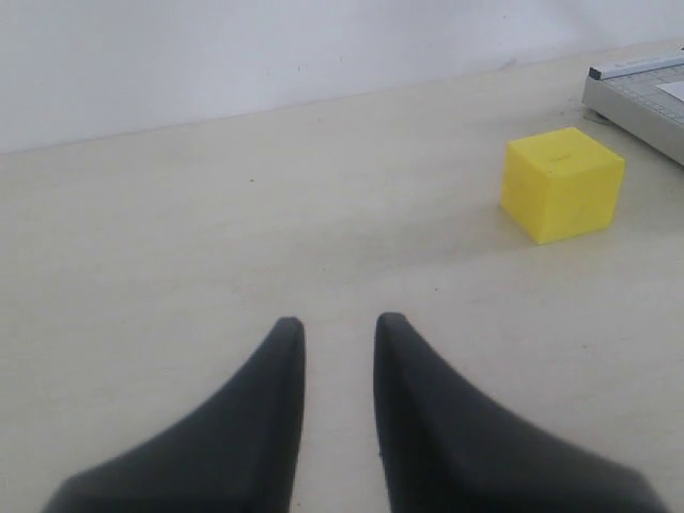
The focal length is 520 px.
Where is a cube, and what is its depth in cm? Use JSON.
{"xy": [561, 185], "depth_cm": 37.8}
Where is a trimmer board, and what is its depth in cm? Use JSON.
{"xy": [641, 96], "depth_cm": 51.2}
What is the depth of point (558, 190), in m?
0.380
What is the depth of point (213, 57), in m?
0.605
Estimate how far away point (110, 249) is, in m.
0.446
